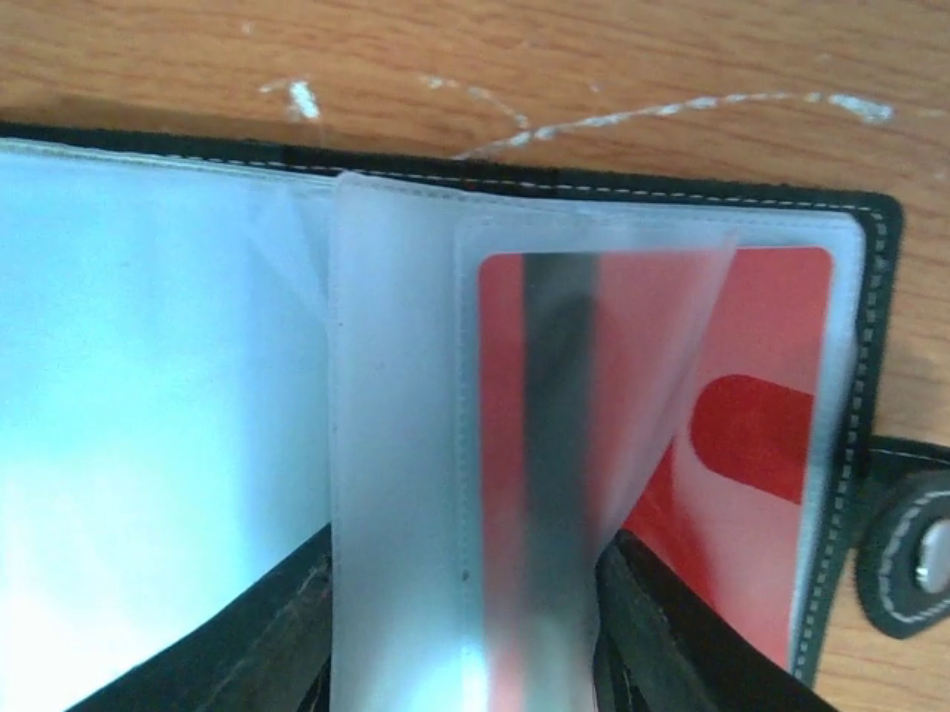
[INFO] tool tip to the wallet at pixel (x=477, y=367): 3 cm
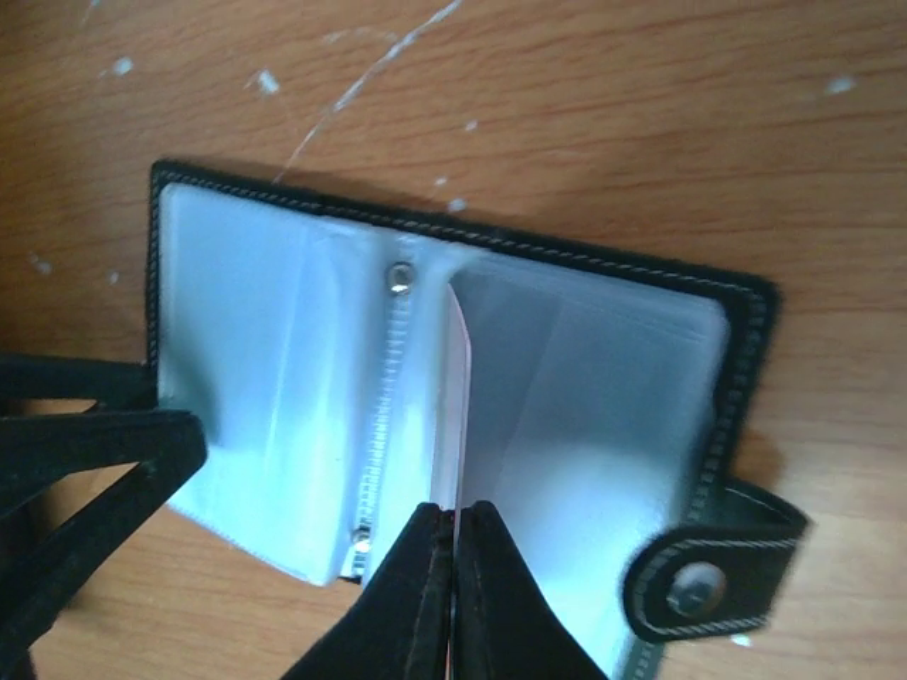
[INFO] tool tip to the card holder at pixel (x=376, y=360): 5 cm
